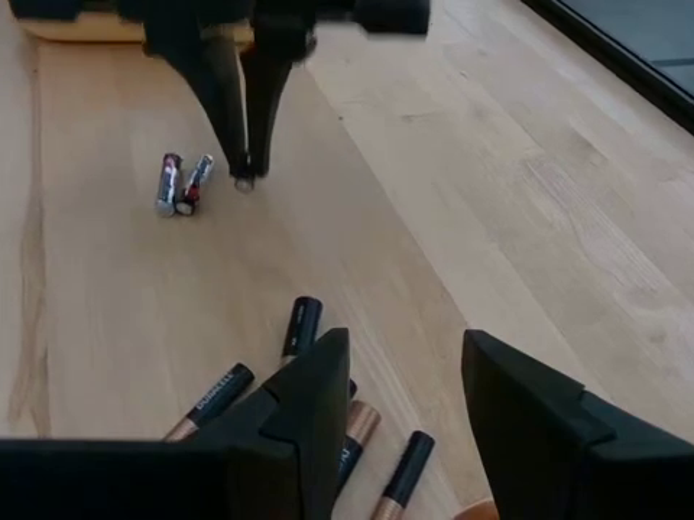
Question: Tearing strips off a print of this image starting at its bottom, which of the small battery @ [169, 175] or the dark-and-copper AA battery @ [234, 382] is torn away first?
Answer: The dark-and-copper AA battery

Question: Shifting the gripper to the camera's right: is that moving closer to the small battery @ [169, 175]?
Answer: No

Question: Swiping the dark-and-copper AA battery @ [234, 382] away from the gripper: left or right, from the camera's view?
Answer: Left

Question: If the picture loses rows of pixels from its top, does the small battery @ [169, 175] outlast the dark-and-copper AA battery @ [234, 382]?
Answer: No

